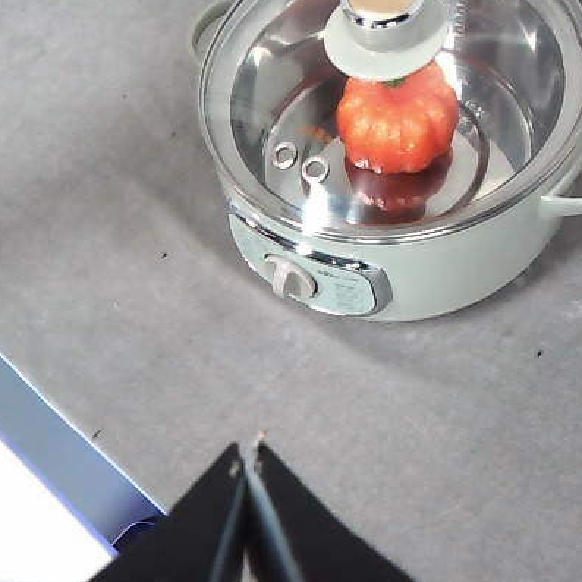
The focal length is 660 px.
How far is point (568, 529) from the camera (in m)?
0.417
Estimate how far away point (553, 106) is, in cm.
40.9
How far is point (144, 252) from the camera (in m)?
0.561
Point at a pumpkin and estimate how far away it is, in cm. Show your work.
Location: (399, 118)
Endpoints: (339, 133), (458, 111)
Span in the image = √((458 − 339)² + (133 − 111)²) = 121 px
Actual span ≈ 7.9 cm
Distance = focal length × actual span / span in the image = 660 × 7.9 / 121 = 43.1 cm
